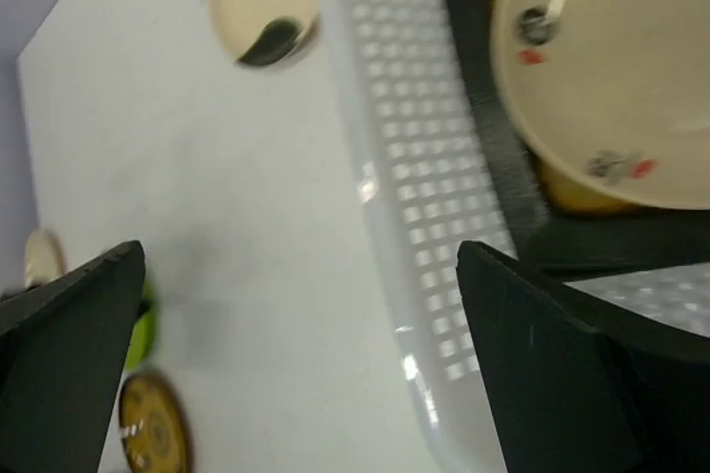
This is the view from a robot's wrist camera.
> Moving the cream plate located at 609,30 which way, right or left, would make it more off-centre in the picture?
Right.
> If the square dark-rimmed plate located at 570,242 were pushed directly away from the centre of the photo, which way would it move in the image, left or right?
Right.
